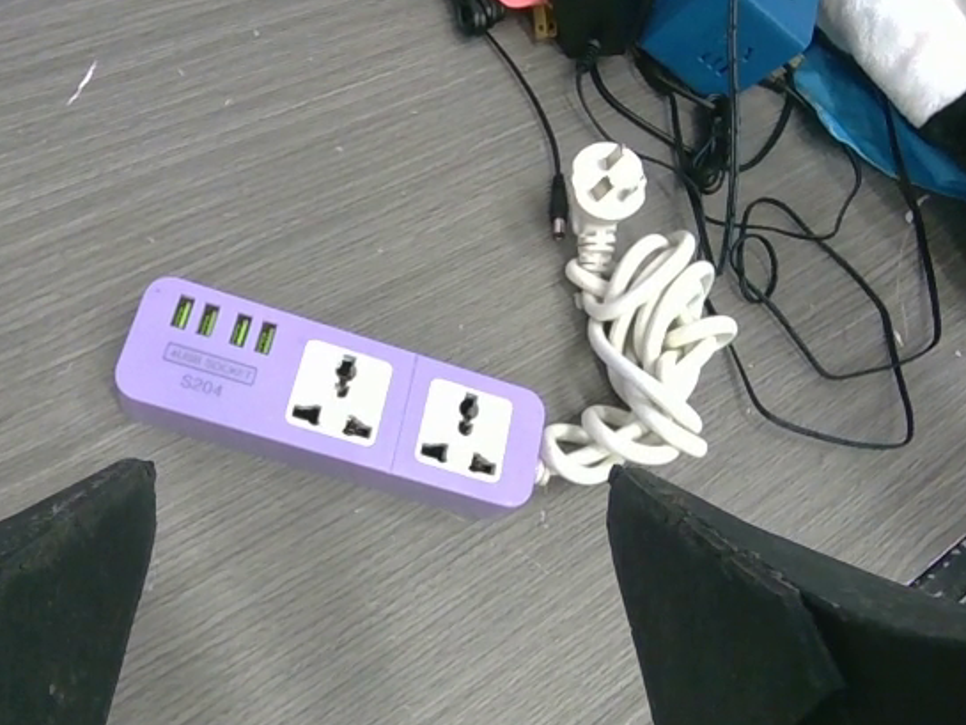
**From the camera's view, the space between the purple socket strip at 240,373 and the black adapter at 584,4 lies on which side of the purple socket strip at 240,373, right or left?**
Right

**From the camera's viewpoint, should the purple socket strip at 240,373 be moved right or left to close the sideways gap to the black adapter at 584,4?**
Right

